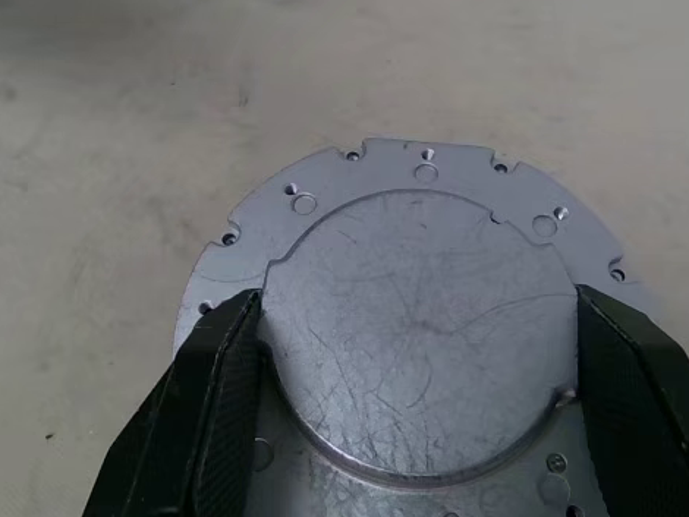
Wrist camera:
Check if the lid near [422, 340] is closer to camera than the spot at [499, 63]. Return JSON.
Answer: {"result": true}
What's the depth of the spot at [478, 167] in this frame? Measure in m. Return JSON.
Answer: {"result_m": 0.113}
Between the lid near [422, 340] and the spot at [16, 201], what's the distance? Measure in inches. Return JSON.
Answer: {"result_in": 4.9}
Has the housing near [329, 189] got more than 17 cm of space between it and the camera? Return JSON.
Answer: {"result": false}
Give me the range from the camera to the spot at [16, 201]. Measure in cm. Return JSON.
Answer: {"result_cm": 15.8}
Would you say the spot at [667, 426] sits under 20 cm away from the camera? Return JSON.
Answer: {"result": true}
